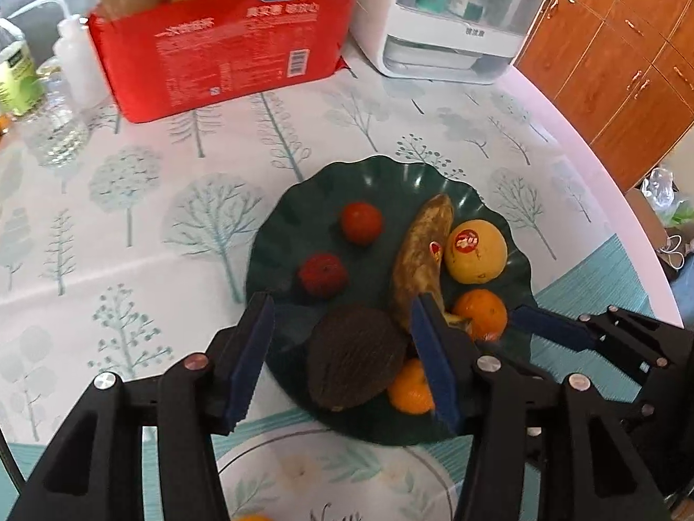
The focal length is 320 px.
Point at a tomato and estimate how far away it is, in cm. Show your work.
Location: (361, 222)
Endpoints: (341, 213), (380, 233)
Apparent size = √((380 - 341)² + (233 - 213)²) = 44 px
Real size ≈ 3.4 cm
Depth = focal length · real size / apparent size = 320 · 3.4 / 44 = 24.7 cm
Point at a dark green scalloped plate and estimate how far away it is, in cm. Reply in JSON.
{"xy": [303, 227], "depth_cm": 25.4}
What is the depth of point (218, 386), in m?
0.071
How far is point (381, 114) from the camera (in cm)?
36.8
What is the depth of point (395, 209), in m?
0.283
